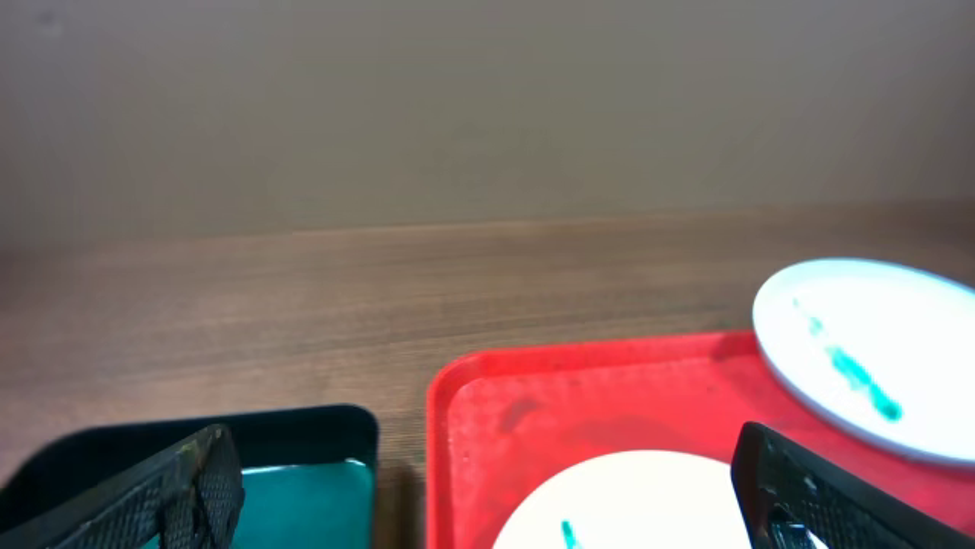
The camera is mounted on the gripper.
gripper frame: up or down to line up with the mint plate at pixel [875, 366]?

Down.

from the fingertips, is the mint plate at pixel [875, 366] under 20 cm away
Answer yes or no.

No.

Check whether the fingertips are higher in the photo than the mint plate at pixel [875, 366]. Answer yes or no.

No.

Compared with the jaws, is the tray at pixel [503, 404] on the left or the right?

Right.

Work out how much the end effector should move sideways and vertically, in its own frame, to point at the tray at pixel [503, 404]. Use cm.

1.0 cm to the right / 15.7 cm down.

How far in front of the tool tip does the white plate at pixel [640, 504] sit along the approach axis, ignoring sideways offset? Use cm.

11.4 cm.

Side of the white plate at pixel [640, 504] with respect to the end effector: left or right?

Right.

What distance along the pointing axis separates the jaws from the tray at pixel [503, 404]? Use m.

0.196 m.

